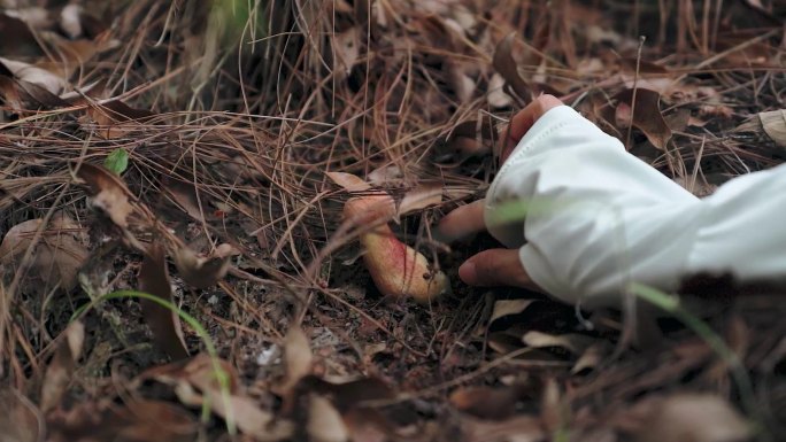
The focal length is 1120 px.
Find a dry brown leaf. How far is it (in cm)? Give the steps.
Location: (156, 311)
Edges: (151, 243), (175, 359)
Size in pixels = sqrt((175 - 151)**2 + (359 - 243)**2) = 118 px
Actual size ~ 7.6 cm
Depth = focal length * actual size / size in pixels = 1120 * 7.6 / 118 = 72.1 cm
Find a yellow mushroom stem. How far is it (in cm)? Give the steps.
Location: (392, 253)
Edges: (353, 199), (428, 301)
Size in pixels = sqrt((428 - 353)**2 + (301 - 199)**2) = 127 px
Actual size ~ 9.0 cm
Depth = focal length * actual size / size in pixels = 1120 * 9.0 / 127 = 79.4 cm
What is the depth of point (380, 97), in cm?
95.4
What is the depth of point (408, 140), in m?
0.911
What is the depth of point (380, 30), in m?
0.989
